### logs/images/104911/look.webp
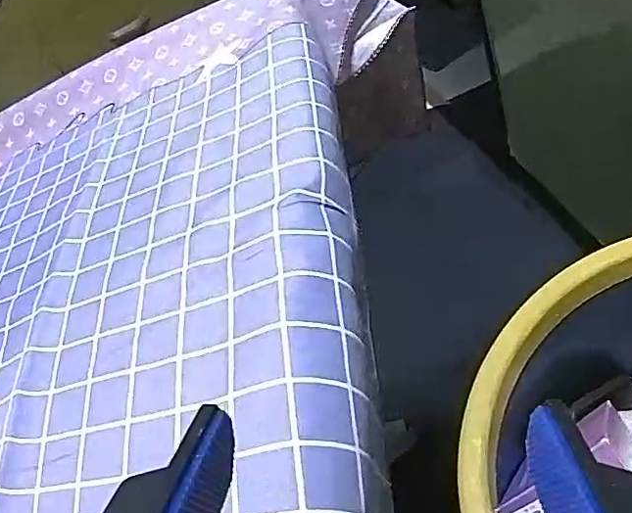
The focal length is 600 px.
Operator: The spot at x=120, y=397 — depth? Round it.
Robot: Its depth is about 0.26 m.
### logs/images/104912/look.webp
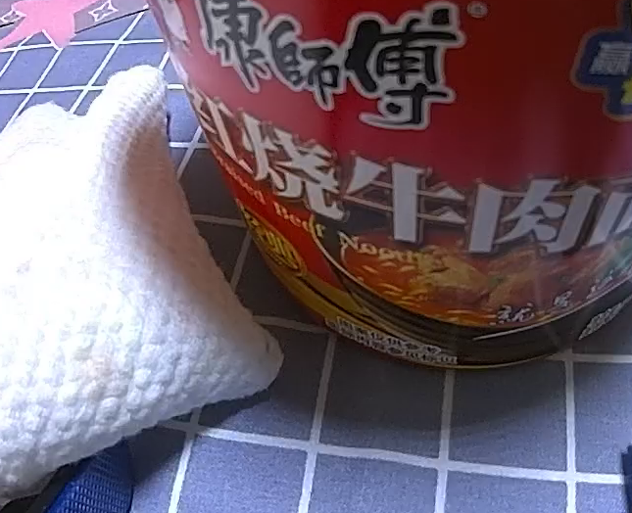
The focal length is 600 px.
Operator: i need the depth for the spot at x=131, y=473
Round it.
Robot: Roughly 0.11 m from the viewpoint.
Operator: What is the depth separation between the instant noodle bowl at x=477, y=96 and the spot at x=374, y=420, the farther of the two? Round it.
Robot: The spot at x=374, y=420 is farther by 0.06 m.
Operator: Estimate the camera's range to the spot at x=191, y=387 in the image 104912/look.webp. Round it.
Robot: Estimated at 0.11 m.
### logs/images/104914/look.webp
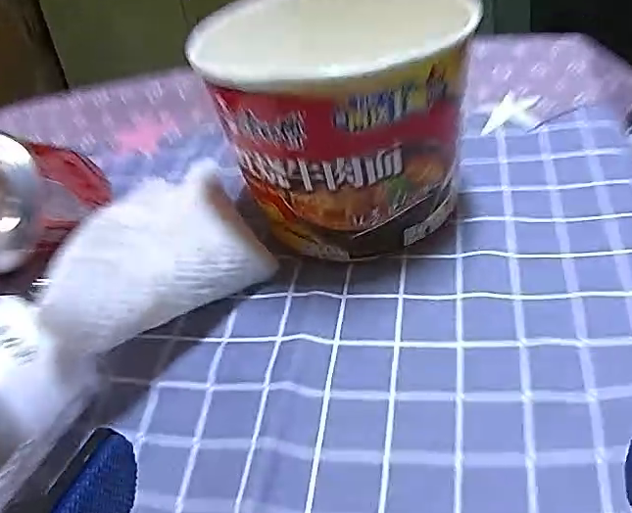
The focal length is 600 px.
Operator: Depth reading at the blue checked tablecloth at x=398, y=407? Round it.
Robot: Around 0.22 m.
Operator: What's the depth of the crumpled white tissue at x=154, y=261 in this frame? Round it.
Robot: The crumpled white tissue at x=154, y=261 sits about 0.24 m away.
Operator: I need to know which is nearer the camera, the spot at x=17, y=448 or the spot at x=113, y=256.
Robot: It looks like the spot at x=17, y=448 is nearer.
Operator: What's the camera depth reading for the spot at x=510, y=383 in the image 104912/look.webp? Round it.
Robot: I'd say 0.12 m.
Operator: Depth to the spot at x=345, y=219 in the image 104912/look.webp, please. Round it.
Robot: The depth is 0.08 m.
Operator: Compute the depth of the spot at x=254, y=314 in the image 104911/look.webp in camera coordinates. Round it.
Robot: That's 0.26 m.
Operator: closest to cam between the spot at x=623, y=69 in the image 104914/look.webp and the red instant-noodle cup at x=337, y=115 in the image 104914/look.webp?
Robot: It's the red instant-noodle cup at x=337, y=115 in the image 104914/look.webp.
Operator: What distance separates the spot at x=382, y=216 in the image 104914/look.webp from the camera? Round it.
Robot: Somewhere near 0.24 m.
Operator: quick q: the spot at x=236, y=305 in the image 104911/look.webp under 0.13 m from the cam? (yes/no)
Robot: No
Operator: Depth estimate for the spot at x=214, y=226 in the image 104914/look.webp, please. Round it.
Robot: Depth: 0.26 m.
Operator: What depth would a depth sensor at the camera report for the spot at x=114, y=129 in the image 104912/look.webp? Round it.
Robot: Somewhere near 0.13 m.
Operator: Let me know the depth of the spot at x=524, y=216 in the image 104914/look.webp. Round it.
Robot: The camera is 0.28 m from the spot at x=524, y=216 in the image 104914/look.webp.
